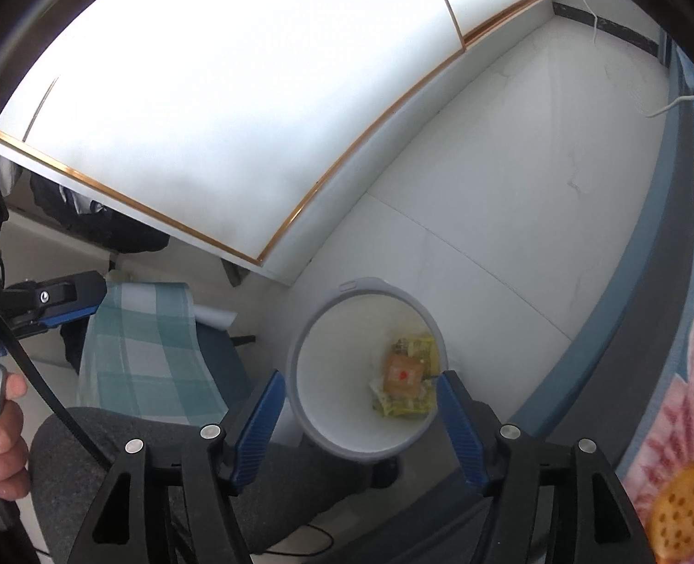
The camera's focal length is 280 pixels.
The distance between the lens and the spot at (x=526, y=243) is 17.6in.
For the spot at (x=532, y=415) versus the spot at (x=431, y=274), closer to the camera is the spot at (x=532, y=415).
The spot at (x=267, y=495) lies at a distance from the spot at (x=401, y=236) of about 20.6in.
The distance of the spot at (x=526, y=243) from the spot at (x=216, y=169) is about 22.5in.
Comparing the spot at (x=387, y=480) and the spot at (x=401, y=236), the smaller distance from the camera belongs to the spot at (x=387, y=480).
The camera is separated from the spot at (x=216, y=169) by 16.9in.
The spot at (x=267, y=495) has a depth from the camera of 8.5in.
